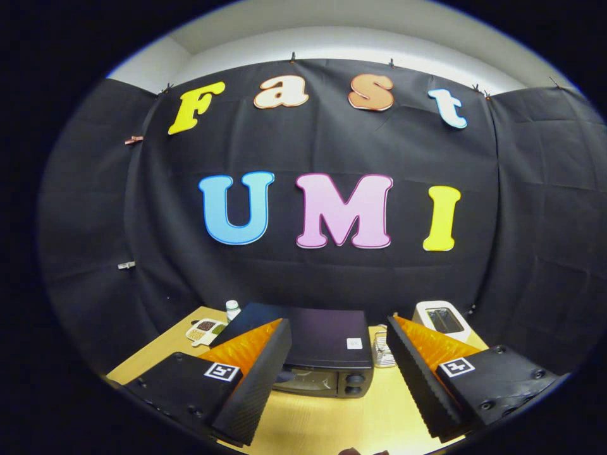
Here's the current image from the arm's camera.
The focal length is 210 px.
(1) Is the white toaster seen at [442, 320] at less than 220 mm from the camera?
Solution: no
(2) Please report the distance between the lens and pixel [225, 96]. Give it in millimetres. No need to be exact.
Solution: 793 mm
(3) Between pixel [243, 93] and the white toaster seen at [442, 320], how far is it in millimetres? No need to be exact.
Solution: 1312 mm
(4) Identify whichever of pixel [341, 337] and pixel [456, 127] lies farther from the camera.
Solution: pixel [456, 127]
